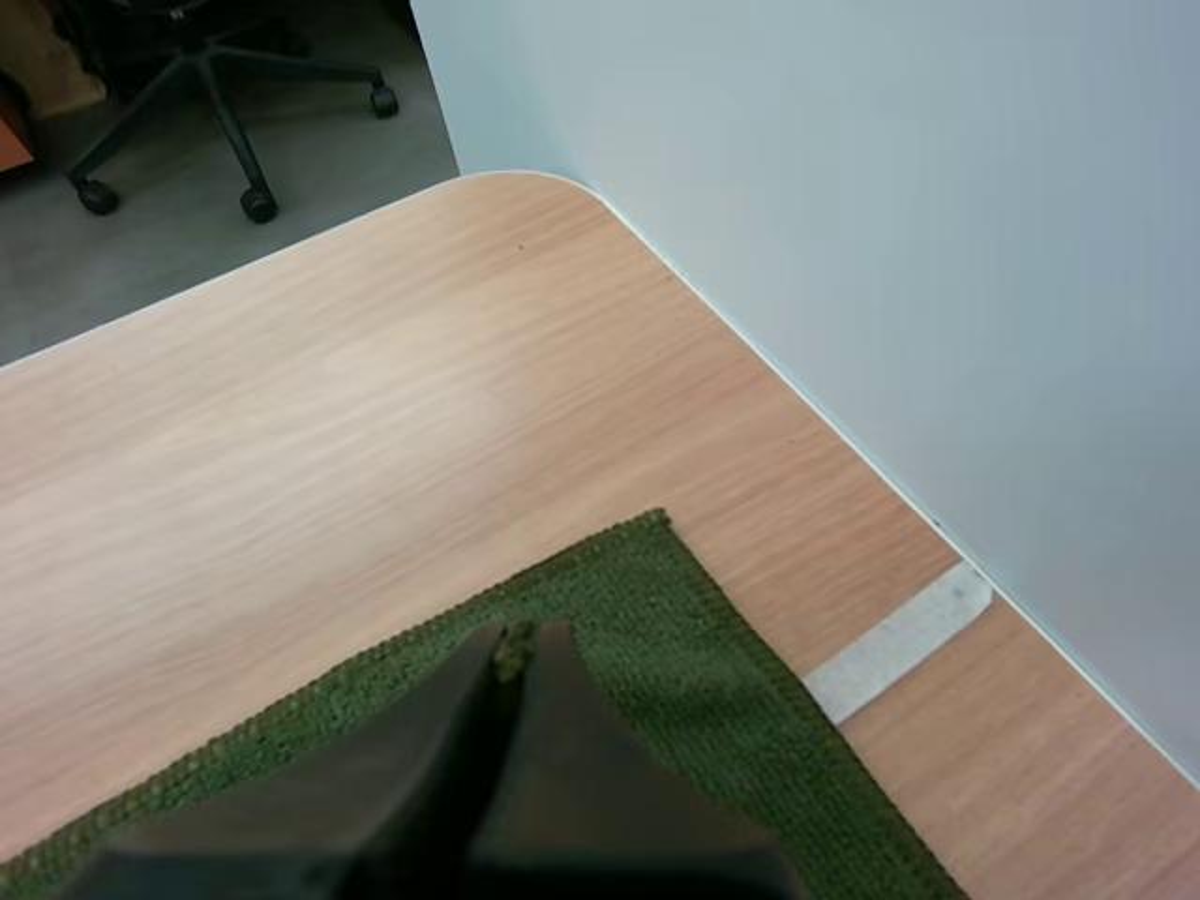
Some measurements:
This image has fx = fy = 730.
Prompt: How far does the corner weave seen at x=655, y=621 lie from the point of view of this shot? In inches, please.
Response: Close to 6.7 inches.

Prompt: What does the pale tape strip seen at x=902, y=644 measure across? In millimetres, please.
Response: Around 12 millimetres across.

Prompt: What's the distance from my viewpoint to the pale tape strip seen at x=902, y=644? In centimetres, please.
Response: Around 16.4 centimetres.

